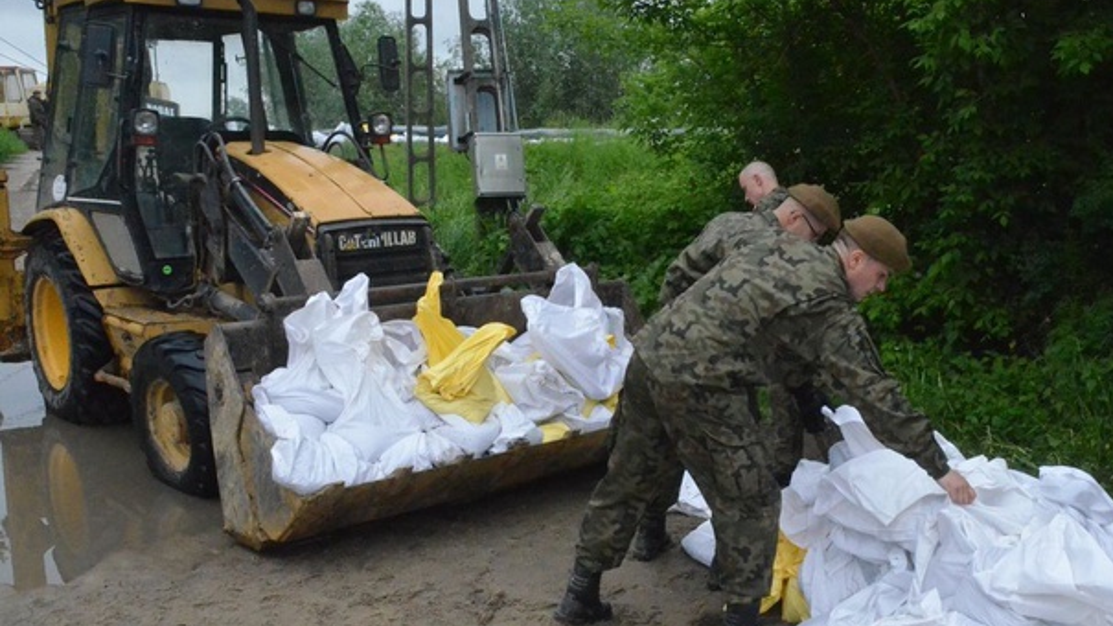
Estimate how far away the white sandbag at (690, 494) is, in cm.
543.0
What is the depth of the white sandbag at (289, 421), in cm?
502.0
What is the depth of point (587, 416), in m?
5.672
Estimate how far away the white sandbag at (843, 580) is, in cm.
421.1
